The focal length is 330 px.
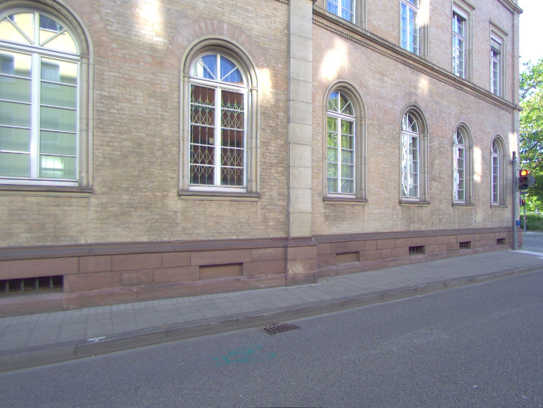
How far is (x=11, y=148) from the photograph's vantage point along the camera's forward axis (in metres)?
5.63

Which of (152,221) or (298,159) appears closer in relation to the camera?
(152,221)

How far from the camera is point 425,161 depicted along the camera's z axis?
33.9ft

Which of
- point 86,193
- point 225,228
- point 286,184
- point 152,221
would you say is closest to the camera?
point 86,193

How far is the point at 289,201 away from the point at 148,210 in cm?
272

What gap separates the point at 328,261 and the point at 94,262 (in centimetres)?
478

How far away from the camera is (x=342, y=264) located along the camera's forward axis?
7995 millimetres

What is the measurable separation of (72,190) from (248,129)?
124 inches

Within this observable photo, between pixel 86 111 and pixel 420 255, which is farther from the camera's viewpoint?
pixel 420 255

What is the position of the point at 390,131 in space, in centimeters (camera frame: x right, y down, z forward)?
(340, -198, 933)

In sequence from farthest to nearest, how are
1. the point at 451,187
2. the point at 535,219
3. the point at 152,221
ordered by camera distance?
1. the point at 535,219
2. the point at 451,187
3. the point at 152,221

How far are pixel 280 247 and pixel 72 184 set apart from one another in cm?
373

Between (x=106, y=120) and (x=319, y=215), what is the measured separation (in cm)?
466

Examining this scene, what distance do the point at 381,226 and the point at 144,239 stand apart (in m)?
6.13

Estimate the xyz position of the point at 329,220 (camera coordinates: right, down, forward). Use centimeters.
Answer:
(140, 38, 794)

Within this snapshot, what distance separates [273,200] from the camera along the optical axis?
6.87 m

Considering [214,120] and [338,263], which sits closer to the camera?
[214,120]

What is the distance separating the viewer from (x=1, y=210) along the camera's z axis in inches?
197

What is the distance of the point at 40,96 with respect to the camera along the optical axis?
5.80 meters

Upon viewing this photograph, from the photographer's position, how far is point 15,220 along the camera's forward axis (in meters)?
5.10

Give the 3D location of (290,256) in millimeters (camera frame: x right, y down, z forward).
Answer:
(389, 1021, 6783)

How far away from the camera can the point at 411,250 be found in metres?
10.1

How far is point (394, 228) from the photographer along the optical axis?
945 centimetres
